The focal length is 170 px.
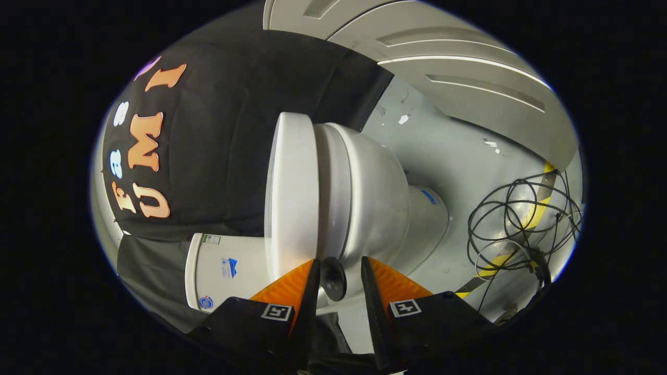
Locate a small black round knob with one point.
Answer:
(333, 278)

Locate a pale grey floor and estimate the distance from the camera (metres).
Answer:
[459, 151], 0.350 metres

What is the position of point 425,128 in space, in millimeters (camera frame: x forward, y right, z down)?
(458, 278, -243)

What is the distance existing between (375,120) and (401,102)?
0.571 feet

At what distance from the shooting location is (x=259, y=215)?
119.9 centimetres

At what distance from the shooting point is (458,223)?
32.8 cm

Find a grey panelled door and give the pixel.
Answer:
(469, 78)

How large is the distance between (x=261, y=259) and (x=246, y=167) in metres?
0.66

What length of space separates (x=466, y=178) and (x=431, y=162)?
0.13 m

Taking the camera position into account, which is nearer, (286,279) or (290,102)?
(286,279)

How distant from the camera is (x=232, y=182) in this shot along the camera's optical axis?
36.07 inches

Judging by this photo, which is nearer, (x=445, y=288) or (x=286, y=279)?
(x=286, y=279)

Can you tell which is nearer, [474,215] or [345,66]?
[474,215]

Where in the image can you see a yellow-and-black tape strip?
(536, 208)

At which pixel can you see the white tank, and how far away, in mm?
(224,265), 407 mm

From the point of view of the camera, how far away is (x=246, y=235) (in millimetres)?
1234

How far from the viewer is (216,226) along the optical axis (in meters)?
1.08

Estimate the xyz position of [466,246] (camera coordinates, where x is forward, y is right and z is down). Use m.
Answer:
(0.290, 0.289, 0.135)

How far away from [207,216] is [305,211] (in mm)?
1314

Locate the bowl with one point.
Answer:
[375,203]

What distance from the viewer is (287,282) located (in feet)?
0.32

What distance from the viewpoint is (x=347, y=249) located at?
144 millimetres

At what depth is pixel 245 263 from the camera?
1.476ft
